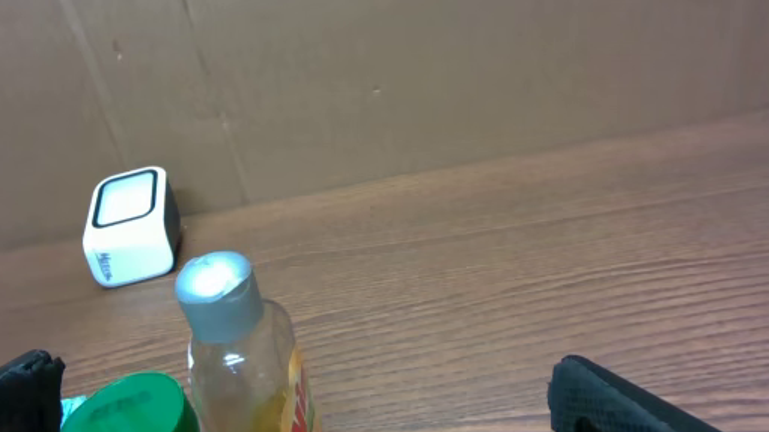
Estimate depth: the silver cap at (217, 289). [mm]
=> That's 183 mm.
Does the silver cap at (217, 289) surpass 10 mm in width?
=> Yes
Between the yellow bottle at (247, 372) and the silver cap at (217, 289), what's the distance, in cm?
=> Straight line: 3.7 cm.
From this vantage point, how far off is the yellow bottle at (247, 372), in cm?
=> Close to 19.3 cm.
